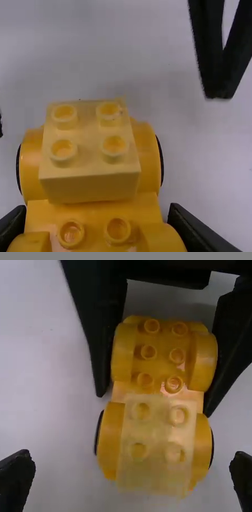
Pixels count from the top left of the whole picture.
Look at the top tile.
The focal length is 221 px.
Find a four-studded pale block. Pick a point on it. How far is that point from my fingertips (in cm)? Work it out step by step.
Where the fingertips would meet: at (99, 217), depth ~ 9.5 cm
Four-studded pale block: at (89, 152), depth ~ 7.7 cm
Ahead = object depth - fingertip depth = 7.7 - 9.5 = -1.8 cm
Right of the fingertips ~ -0.3 cm
Down from the fingertips ~ -3.0 cm
Total distance = sqrt(ahead**2 + right**2 + down**2) = sqrt((-1.8)**2 + (-0.3)**2 + (-3.0)**2) = 3.5 cm
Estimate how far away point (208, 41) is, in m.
0.095
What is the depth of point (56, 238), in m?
0.078
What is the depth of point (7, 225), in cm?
7.4
